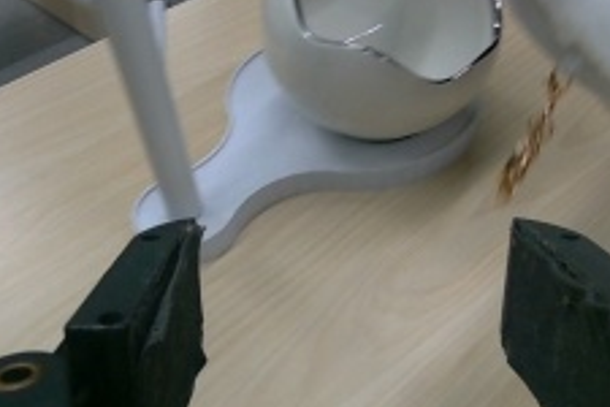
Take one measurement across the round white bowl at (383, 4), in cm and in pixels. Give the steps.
Physical span ≈ 12.6 cm
Edges: (267, 31), (500, 31)
Span in the image = 500 - 267 = 233 px
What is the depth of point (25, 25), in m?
1.846
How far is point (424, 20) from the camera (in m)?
0.357
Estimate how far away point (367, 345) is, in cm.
27.5
